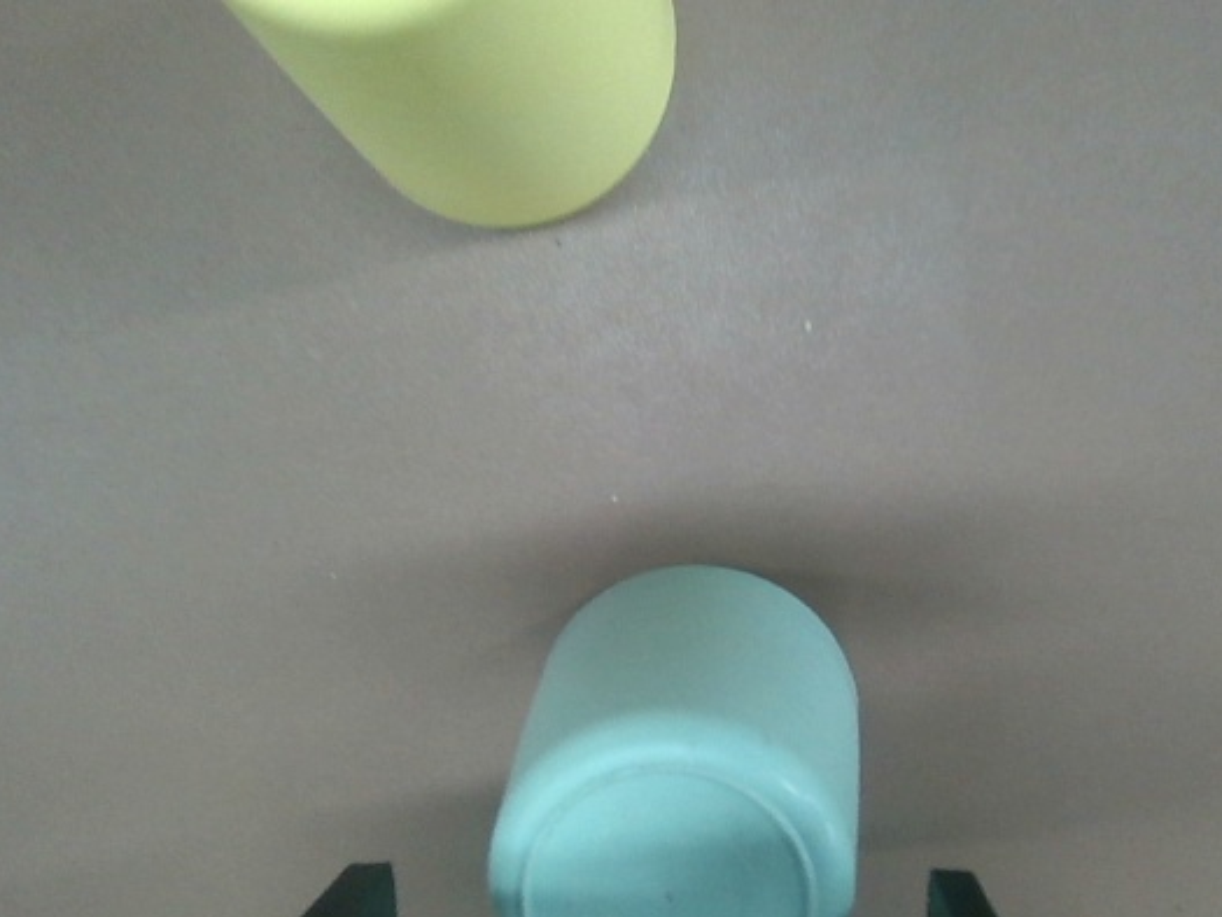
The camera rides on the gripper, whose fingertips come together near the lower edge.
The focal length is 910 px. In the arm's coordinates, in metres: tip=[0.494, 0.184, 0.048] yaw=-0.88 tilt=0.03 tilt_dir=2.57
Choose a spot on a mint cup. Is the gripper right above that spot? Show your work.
Mint cup: pixel (670, 869)
Where the gripper would land: (671, 892)
Offset right in the picture ≈ 0.003 m
Offset up in the picture ≈ 0.019 m
Picture right, in the arm's axes = (cos(yaw), sin(yaw)) = (cos(-0.88), sin(-0.88)) = (0.637, -0.771)
Picture up, in the arm's axes = (-sin(yaw), cos(yaw)) = (0.771, 0.637)
Move = offset right · picture right + offset up · picture up = 0.003 · (0.637, -0.771) + 0.019 · (0.771, 0.637) = (0.017, 0.010) m
Target = tip + move = (0.494, 0.184) + (0.017, 0.010) = (0.511, 0.194) m
Length of the move = √(0.017² + 0.010²) = 0.01972 m
Lined up (within 0.02 m)? 0.01972 < 0.02, so yes
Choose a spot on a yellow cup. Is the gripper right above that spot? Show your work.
Yellow cup: pixel (500, 110)
Where the gripper would land: (671, 892)
Offset right in the picture ≈ -0.025 m
Offset up in the picture ≈ 0.136 m
Picture right, in the arm's axes = (cos(yaw), sin(yaw)) = (cos(-0.88), sin(-0.88)) = (0.637, -0.771)
Picture up, in the arm's axes = (-sin(yaw), cos(yaw)) = (0.771, 0.637)
Move = offset right · picture right + offset up · picture up = -0.025 · (0.637, -0.771) + 0.136 · (0.771, 0.637) = (0.089, 0.106) m
Target = tip + move = (0.494, 0.184) + (0.089, 0.106) = (0.583, 0.290) m
Length of the move = √(0.089² + 0.106²) = 0.138 m
Lined up (within 0.02 m)? 0.138 ≥ 0.02, so no
